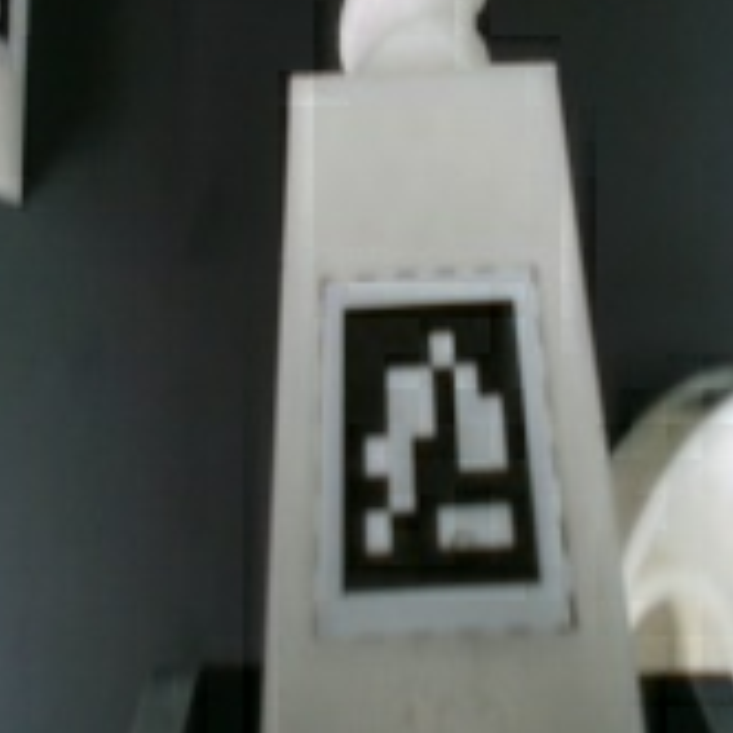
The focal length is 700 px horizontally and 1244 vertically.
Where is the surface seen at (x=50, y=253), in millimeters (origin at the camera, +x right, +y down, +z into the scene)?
(-80, -16, 180)

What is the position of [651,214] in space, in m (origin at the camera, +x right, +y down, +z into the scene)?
(0.074, -0.022, 0.179)

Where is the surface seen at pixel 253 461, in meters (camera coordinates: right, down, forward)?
(-0.029, 0.014, 0.180)

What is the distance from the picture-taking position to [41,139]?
0.18 meters

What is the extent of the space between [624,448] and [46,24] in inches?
6.26

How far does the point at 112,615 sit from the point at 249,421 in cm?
4.4

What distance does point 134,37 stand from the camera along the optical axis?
18.0 cm

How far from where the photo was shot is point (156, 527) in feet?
0.59

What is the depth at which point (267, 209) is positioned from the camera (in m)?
0.18

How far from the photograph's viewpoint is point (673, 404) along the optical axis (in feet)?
0.56

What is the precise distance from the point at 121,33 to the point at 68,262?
3.6 cm

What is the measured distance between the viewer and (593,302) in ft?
0.59

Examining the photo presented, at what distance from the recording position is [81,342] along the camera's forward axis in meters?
0.18

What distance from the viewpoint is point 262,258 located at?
18.0 cm

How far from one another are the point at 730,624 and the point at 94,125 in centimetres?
17.3

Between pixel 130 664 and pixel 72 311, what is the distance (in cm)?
5.2

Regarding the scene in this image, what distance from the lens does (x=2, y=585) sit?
0.18 m

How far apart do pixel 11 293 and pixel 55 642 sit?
5.1cm
